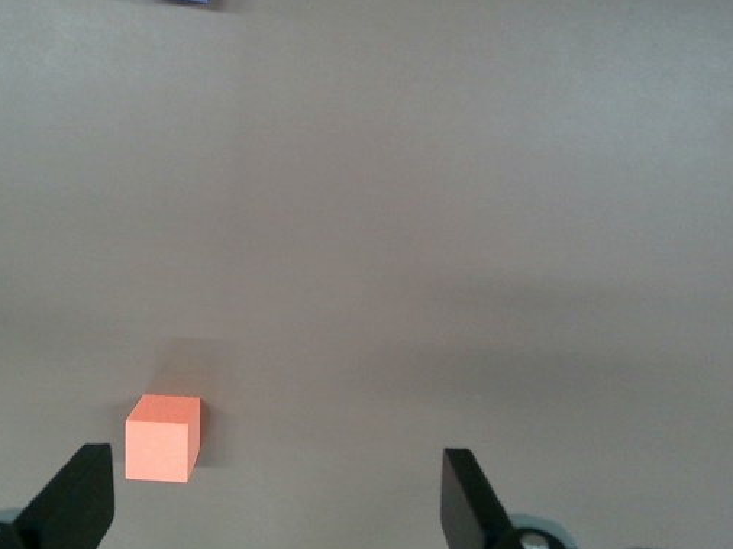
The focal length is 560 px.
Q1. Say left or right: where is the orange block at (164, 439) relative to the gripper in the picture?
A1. left

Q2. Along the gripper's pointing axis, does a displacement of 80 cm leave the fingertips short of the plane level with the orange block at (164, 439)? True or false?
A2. false

